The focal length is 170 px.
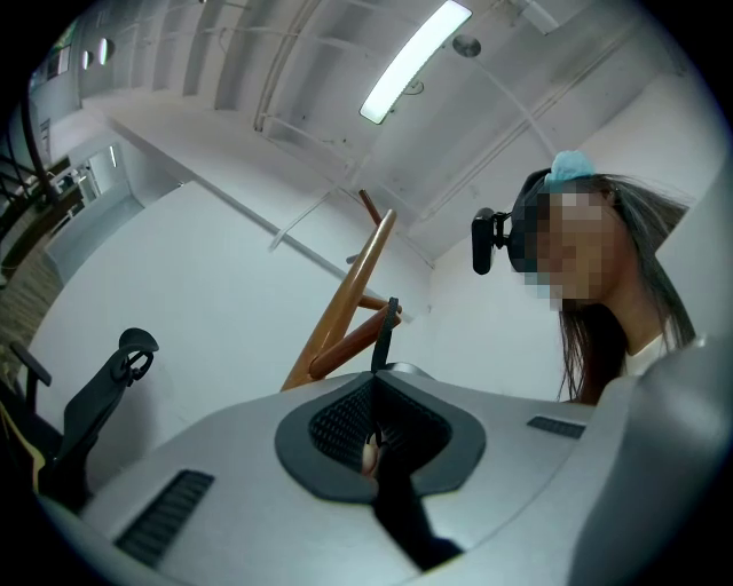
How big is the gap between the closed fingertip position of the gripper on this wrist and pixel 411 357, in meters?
1.23

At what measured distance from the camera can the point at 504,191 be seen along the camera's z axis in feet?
3.85

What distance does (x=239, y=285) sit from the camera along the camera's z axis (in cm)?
81.4

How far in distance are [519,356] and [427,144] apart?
5.965ft

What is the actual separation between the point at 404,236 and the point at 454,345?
122.6 cm

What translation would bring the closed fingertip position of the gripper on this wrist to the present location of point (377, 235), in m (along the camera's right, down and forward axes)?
(0.009, -0.152, 0.189)

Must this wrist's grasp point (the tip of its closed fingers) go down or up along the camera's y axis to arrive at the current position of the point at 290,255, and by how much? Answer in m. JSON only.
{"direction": "up", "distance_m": 0.281}

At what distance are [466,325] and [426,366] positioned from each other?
41.0cm

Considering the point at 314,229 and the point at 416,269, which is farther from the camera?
the point at 416,269

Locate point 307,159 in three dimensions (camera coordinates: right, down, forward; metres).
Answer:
(-0.668, -1.452, 1.583)

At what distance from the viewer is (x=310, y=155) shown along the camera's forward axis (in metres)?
1.60

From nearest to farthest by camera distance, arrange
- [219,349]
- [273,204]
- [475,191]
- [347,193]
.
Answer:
[219,349] < [273,204] < [475,191] < [347,193]

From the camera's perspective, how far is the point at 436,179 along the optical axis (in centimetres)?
148.3

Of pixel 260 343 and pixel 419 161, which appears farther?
pixel 419 161

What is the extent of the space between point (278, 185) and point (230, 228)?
0.60 metres

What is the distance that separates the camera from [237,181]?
3.379ft

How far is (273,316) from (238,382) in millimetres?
372

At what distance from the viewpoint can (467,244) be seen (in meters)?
1.55

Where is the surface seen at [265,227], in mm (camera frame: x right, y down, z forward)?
(-707, -437, 1047)

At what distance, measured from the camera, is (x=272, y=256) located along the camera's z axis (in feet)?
3.24

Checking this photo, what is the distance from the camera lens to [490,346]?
0.86m

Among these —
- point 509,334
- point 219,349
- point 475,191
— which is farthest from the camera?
point 475,191

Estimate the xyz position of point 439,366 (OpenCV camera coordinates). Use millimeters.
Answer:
(490, 526, 1080)

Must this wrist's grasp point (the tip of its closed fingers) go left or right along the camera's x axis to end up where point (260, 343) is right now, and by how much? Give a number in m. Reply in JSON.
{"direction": "left", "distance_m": 0.540}

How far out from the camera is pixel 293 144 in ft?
5.05

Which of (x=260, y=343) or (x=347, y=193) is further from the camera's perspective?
(x=347, y=193)

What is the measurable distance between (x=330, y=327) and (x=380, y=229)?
0.23 meters
